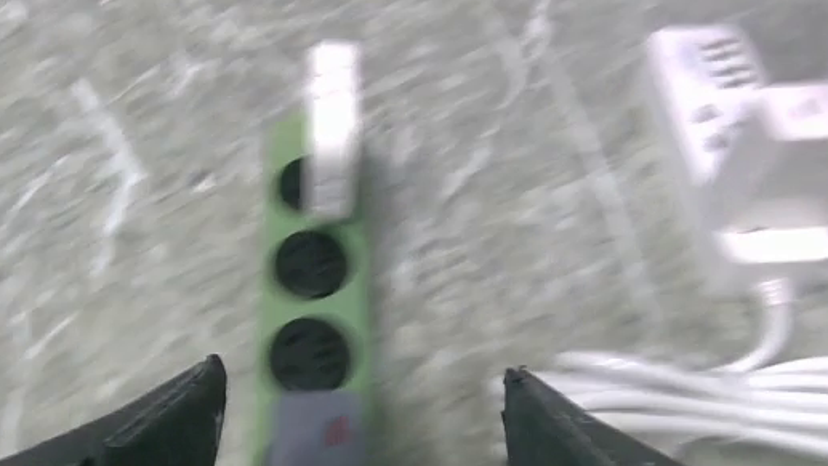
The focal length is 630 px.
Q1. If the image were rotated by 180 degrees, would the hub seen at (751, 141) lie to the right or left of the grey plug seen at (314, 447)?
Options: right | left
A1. left

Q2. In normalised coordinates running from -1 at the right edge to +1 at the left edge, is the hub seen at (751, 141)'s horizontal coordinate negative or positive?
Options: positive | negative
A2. negative

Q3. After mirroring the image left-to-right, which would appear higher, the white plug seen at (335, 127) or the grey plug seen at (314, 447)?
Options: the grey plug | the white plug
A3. the white plug

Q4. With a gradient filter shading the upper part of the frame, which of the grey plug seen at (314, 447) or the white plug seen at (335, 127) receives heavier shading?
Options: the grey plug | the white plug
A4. the white plug

